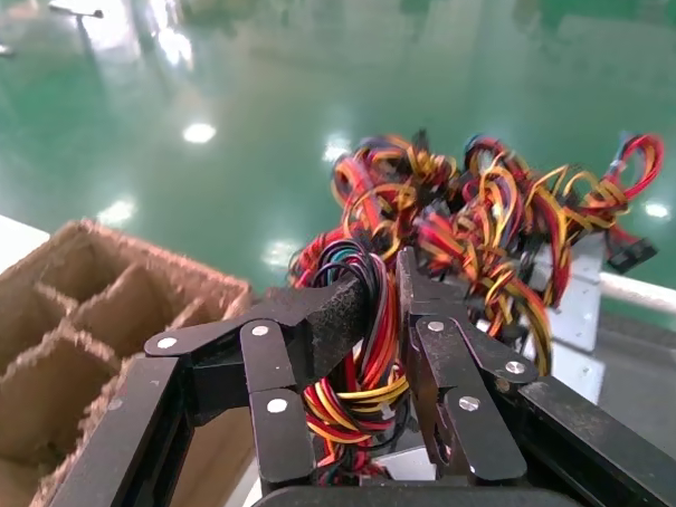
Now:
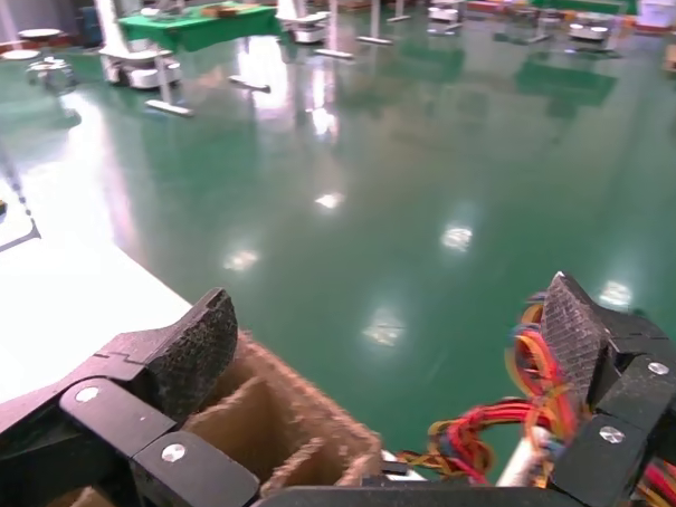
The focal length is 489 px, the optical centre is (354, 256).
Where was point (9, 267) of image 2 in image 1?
out of view
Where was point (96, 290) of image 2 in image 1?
out of view
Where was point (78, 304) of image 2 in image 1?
out of view
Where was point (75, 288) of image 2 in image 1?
out of view
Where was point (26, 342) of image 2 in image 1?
out of view
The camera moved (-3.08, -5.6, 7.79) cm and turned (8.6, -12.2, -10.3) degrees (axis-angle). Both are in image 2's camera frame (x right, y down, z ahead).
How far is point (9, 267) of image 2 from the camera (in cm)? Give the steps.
Same point in image 1: out of view, so can't triangulate
Depth: about 101.1 cm
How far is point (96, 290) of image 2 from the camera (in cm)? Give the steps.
Same point in image 1: out of view, so can't triangulate
Depth: about 94.5 cm
